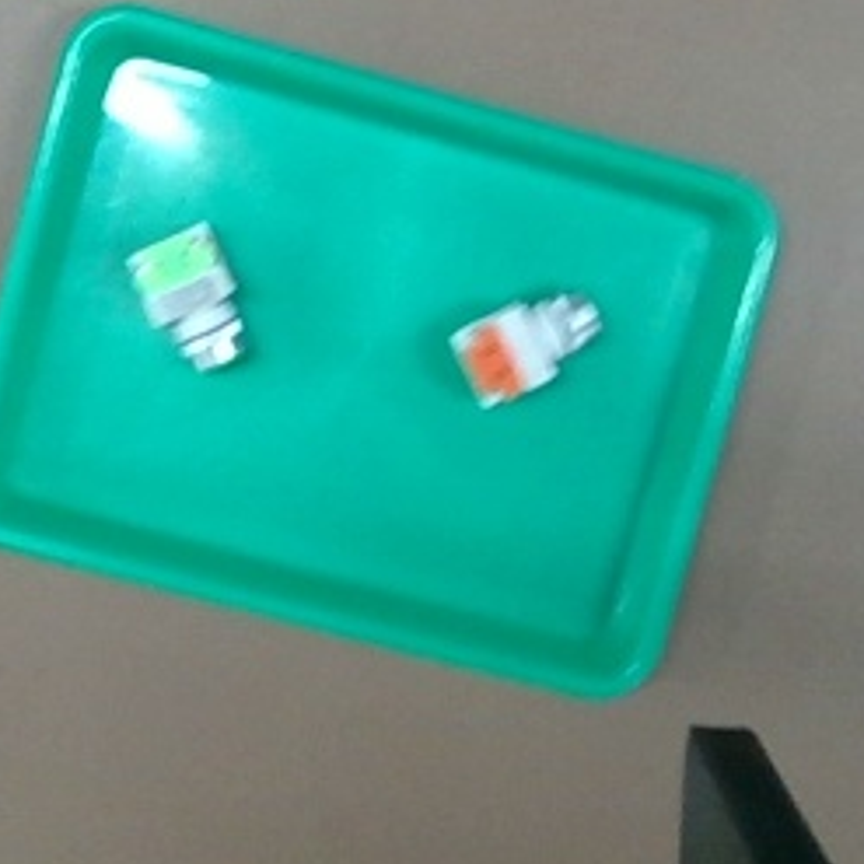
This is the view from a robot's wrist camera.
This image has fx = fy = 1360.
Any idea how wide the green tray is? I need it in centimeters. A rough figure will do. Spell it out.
Thirty-four centimetres.
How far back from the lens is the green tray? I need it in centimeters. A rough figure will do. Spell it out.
Sixty-five centimetres.
